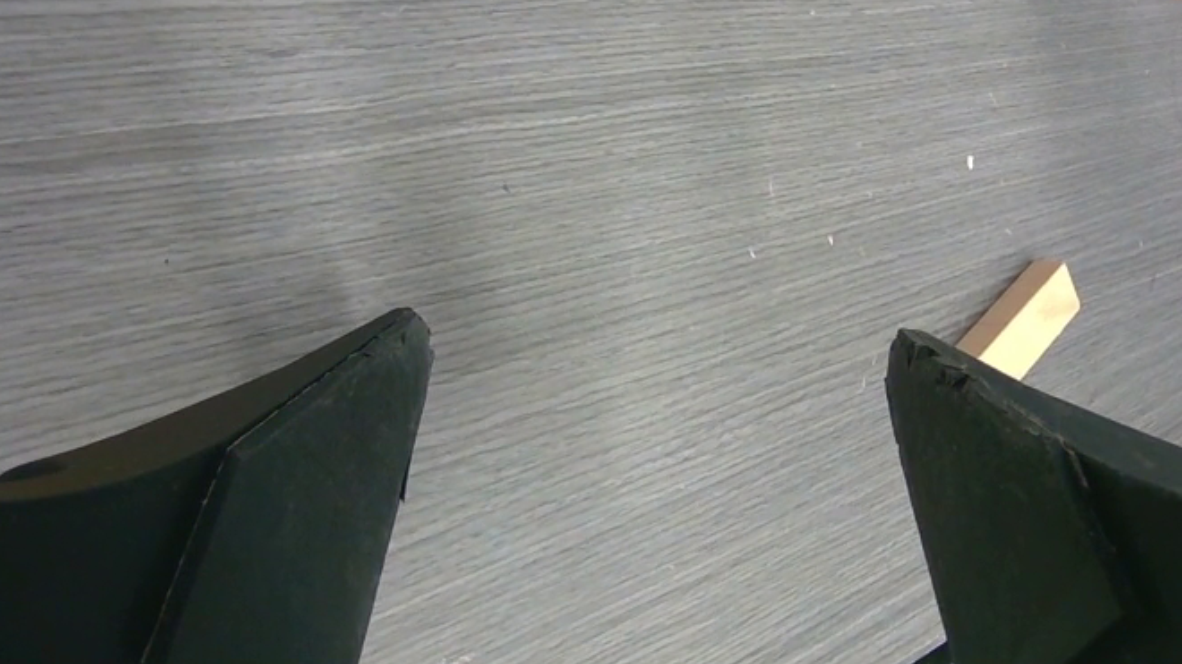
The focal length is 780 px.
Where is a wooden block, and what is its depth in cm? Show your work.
Pixel: (1032, 310)
Endpoints: (1001, 297), (1053, 341)
Apparent span = sqrt((1053 - 1001)^2 + (341 - 297)^2) = 68 px
Actual span: about 2.9 cm
Depth = focal length * actual span / apparent span = 780 * 2.9 / 68 = 33.3 cm
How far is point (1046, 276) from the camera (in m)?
0.32
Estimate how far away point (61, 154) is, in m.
0.16
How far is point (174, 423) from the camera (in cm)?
9.1
